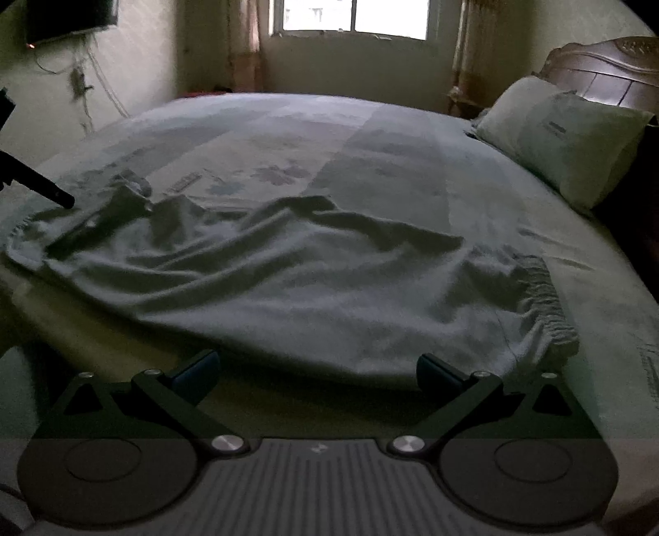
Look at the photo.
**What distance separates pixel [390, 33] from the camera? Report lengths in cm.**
186.9

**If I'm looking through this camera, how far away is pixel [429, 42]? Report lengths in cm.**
176.2

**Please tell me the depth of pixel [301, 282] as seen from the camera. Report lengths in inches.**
12.4

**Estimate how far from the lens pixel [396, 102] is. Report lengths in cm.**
213.1

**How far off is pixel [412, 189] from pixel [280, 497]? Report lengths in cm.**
53.8

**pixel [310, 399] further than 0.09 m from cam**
Yes.

